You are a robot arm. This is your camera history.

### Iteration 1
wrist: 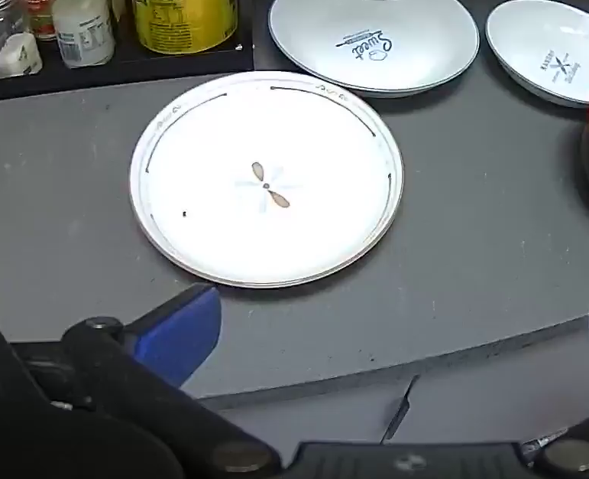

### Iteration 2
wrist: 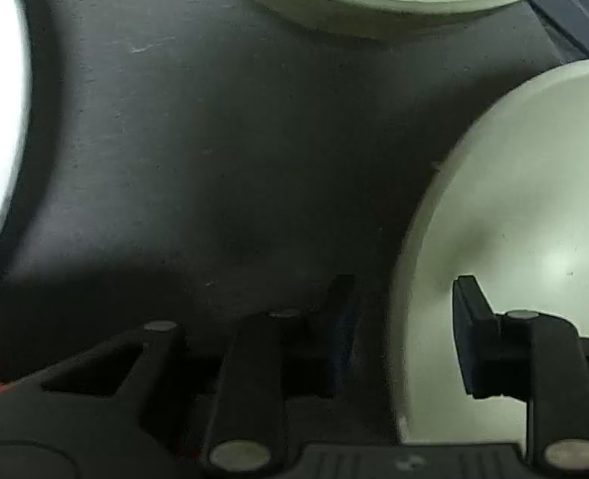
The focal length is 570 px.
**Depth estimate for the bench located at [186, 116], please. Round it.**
7 inches

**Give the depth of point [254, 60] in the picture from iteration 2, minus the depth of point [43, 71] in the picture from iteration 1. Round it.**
-11 inches

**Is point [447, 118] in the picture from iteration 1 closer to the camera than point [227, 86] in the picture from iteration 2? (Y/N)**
N

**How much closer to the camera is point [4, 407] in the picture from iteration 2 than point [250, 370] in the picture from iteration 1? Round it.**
11 inches

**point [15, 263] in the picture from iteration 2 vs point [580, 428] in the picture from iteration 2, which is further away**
Point [15, 263] in the picture from iteration 2

